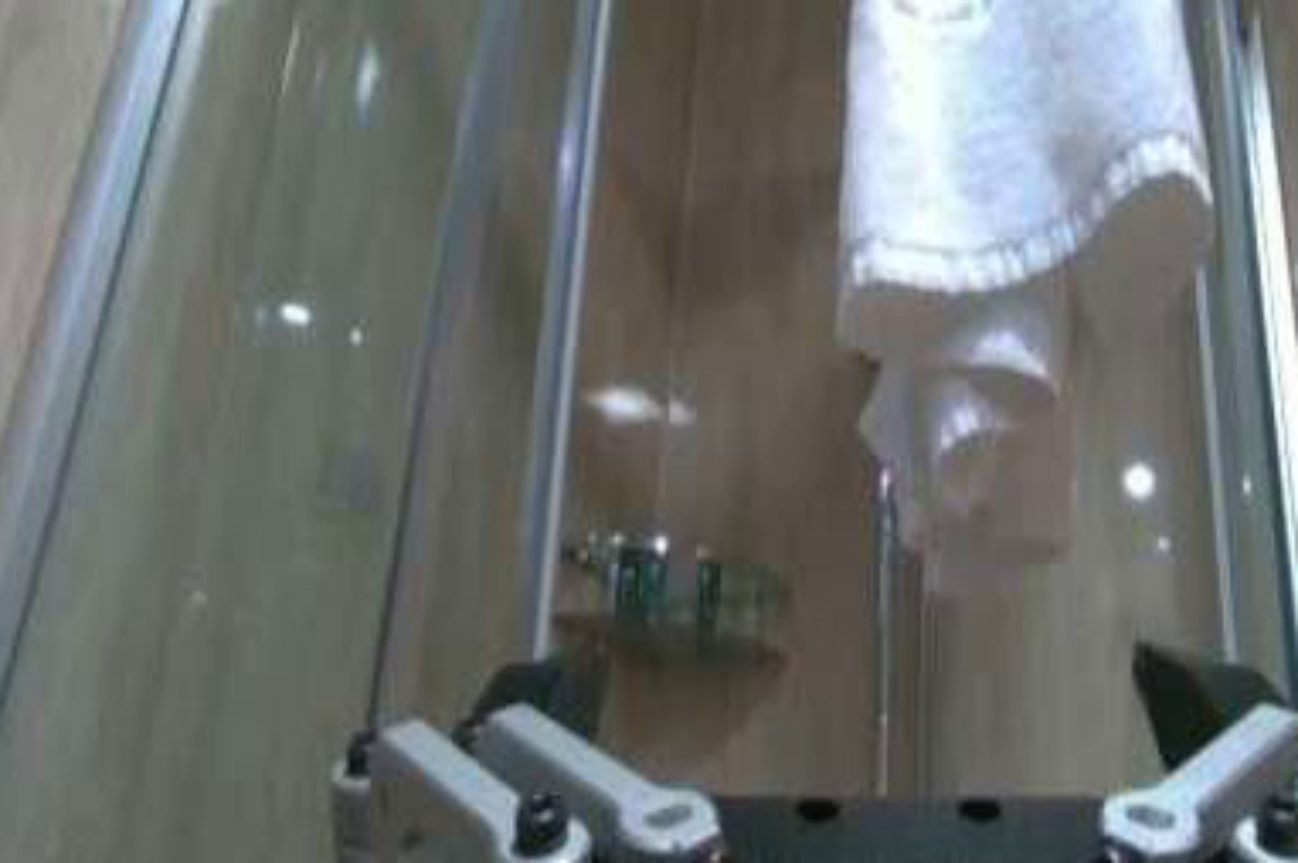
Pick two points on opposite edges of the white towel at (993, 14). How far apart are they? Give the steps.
True size ~ 18.0 cm
Edges: (853, 9), (1179, 21)
Size in pixels = sqrt((1179 - 853)**2 + (21 - 9)**2) = 326 px
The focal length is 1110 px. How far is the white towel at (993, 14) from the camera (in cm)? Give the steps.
Depth = focal length * true size / size in pixels = 1110 * 18.0 / 326 = 61.3 cm
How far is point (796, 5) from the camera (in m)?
1.781
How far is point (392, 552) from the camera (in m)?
0.650
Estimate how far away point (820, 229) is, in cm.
161.8
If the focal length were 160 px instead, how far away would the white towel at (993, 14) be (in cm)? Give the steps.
Depth = focal length * true size / size in pixels = 160 * 18.0 / 326 = 8.8 cm
